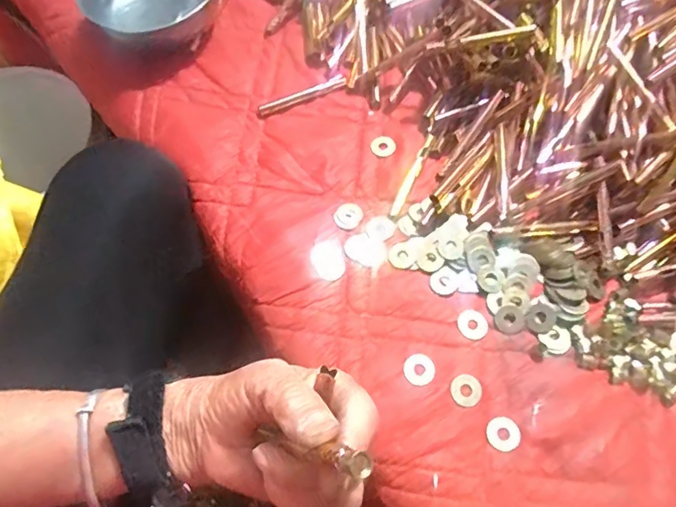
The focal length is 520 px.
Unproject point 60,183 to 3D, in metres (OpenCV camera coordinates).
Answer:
(-0.213, -0.054, 0.397)

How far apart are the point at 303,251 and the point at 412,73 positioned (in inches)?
7.98

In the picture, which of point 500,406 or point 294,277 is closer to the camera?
point 500,406

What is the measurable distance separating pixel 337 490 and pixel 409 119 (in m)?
0.36

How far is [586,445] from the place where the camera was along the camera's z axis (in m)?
0.34

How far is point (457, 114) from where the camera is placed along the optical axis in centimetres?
46.4

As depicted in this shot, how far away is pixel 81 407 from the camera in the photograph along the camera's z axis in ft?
0.97

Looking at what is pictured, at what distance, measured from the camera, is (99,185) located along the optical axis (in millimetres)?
408

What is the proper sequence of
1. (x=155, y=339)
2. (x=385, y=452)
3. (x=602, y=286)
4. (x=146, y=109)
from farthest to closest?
1. (x=146, y=109)
2. (x=155, y=339)
3. (x=602, y=286)
4. (x=385, y=452)

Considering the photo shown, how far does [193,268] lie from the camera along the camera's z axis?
17.88 inches

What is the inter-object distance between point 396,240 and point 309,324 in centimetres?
9.9

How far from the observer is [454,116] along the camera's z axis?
18.30 inches

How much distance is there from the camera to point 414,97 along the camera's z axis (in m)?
0.49

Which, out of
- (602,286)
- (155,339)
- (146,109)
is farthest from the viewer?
(146,109)

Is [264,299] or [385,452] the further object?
[264,299]

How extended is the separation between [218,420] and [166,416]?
41mm

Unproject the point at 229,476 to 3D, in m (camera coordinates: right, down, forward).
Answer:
(-0.059, 0.121, 0.281)

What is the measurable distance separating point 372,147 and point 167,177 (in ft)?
0.59

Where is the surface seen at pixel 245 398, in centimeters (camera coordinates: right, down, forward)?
(-4.6, 7.2, 25.8)

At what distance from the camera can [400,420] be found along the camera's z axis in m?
0.36

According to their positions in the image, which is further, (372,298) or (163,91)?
(163,91)

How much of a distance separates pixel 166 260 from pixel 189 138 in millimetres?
118

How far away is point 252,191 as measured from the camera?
0.45 metres
